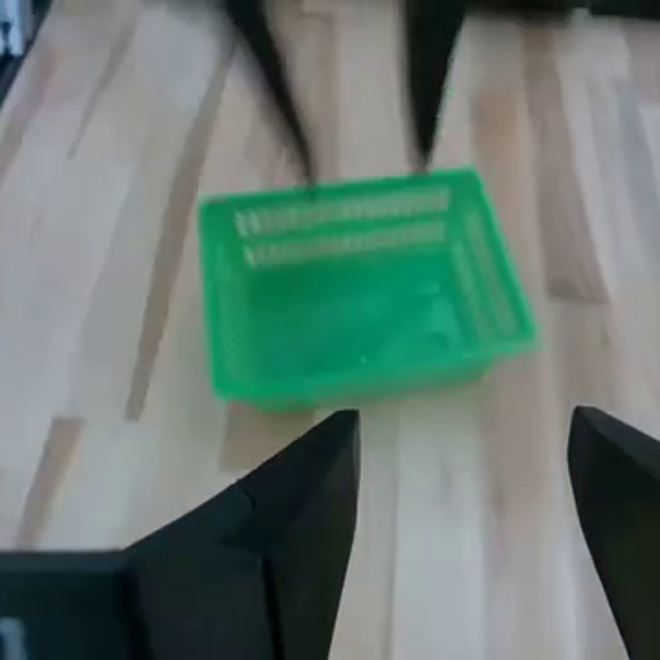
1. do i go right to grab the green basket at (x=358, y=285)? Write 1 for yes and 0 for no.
0
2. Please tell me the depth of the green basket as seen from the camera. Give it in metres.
0.360 metres
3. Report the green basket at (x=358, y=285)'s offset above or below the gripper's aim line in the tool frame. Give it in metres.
down 0.044 metres
